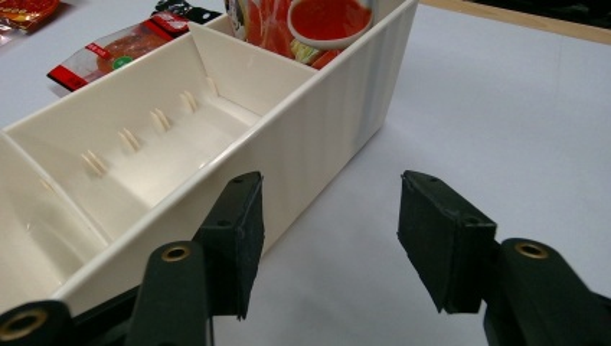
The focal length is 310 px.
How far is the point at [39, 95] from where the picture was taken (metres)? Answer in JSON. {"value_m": 0.270}
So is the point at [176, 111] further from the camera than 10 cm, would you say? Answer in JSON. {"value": true}
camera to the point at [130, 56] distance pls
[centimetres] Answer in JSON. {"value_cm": 26.1}
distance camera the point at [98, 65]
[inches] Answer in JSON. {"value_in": 10.3}
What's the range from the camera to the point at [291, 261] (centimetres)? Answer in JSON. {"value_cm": 16.4}
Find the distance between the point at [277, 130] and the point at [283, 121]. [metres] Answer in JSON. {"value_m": 0.003}
